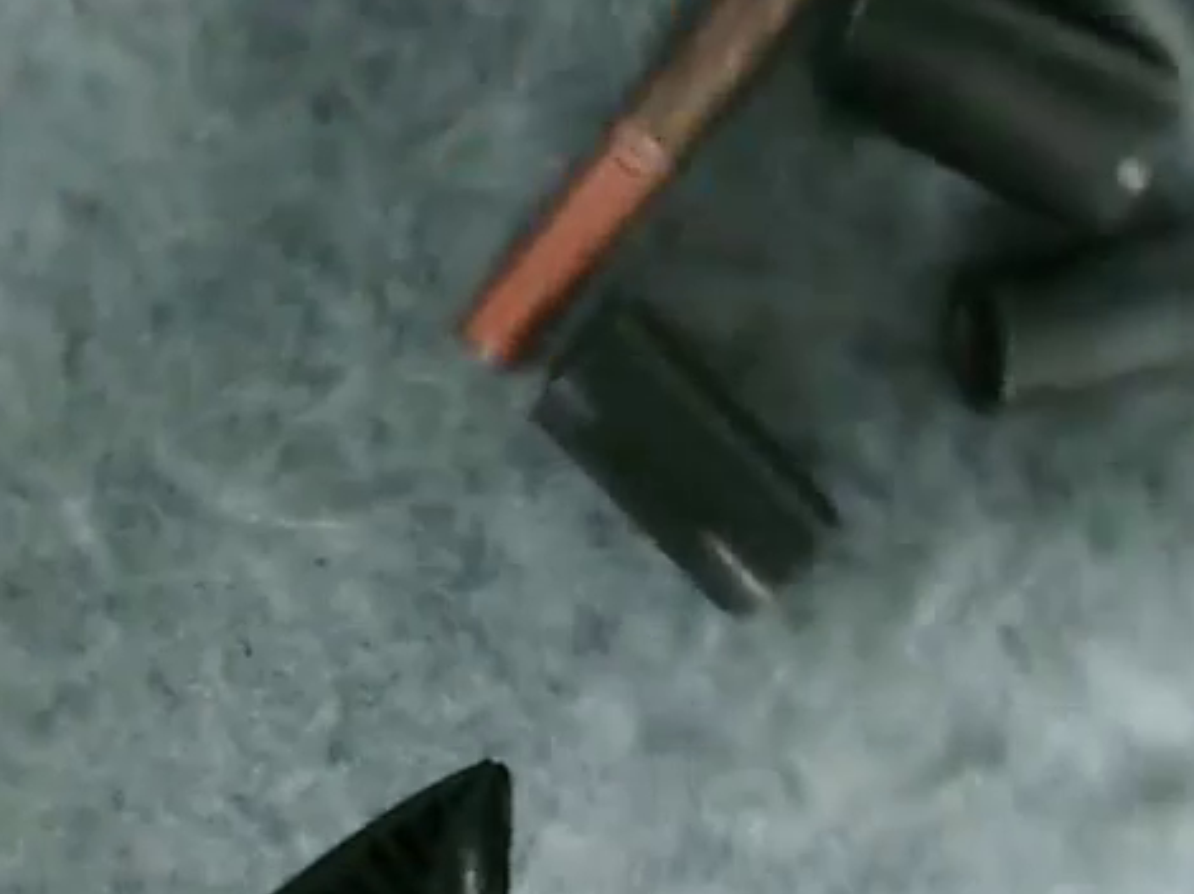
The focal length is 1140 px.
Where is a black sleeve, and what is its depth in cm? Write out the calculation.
Location: (684, 458)
Opposite edges: (570, 341), (798, 572)
Size in the image = √((798 - 570)² + (572 - 341)²) = 325 px
Physical size ≈ 3.6 cm
Depth = focal length · physical size / size in the image = 1140 · 3.6 / 325 = 12.6 cm
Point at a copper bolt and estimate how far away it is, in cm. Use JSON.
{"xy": [633, 153], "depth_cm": 12.4}
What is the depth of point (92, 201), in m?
0.131
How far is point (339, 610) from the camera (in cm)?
13.8
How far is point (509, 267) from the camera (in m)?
0.129
